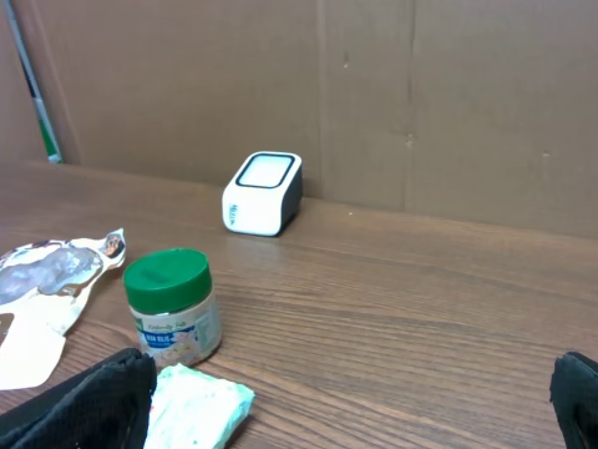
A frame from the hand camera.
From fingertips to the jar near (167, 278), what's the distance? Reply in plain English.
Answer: The Euclidean distance from the gripper fingertips to the jar near (167, 278) is 27.2 cm.
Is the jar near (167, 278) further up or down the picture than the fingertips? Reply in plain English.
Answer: The jar near (167, 278) is further up in the picture.
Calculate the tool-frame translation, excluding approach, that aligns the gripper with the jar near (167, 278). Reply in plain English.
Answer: Aligning the claw with the jar near (167, 278) in the end effector's frame takes 15.5 cm left and 10.2 cm down.
